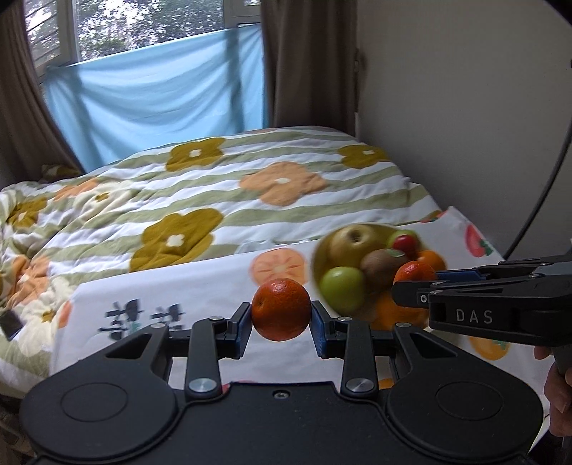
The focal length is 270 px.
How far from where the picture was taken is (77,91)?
3.218ft

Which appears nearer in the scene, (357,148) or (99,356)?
(99,356)

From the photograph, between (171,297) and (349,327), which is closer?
(349,327)

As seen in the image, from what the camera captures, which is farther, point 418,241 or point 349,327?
point 418,241

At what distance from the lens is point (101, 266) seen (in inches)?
25.81

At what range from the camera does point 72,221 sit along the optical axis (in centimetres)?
79.2

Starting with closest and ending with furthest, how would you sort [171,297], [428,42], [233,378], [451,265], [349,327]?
[349,327] < [233,378] < [171,297] < [451,265] < [428,42]

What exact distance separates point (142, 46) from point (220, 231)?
1.250 m

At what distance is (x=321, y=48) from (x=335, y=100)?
33.2cm

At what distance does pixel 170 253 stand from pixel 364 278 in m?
0.561

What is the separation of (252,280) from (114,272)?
1.655ft

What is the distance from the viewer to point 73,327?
0.295 m

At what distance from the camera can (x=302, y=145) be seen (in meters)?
1.111

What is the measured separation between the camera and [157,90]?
1.194 m

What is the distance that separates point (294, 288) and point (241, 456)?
10.2 centimetres

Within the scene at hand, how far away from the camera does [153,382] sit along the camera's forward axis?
2.30 inches

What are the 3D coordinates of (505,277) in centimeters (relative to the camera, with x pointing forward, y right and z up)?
(14.4, 16.5, -2.1)

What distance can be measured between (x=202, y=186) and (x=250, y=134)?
461 mm

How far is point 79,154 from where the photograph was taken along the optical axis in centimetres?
122.7

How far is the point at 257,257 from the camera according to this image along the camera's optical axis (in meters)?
0.399

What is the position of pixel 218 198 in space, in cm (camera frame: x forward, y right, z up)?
(83.4, -20.3, 15.9)

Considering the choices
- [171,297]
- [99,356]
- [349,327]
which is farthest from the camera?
[171,297]

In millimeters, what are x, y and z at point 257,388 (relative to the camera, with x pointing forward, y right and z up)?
(62, -6, -36)
